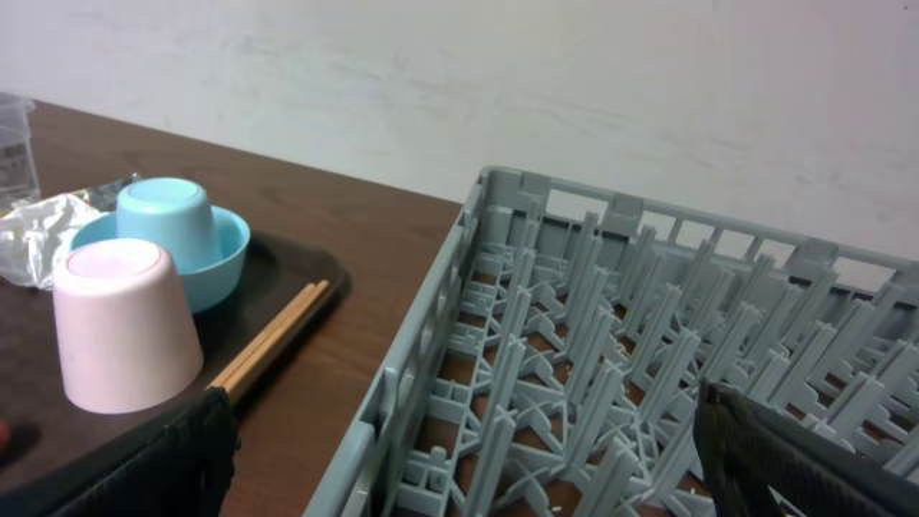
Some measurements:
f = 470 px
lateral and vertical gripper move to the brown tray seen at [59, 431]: 0.22 m to the left, 0.12 m down
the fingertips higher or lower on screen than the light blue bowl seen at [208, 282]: lower
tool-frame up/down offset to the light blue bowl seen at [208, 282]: 0.09 m down
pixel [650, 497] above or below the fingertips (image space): below
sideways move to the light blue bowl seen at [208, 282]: 0.18 m to the left
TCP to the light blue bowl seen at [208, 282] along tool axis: 0.23 m
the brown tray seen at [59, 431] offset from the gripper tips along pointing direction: 0.12 m
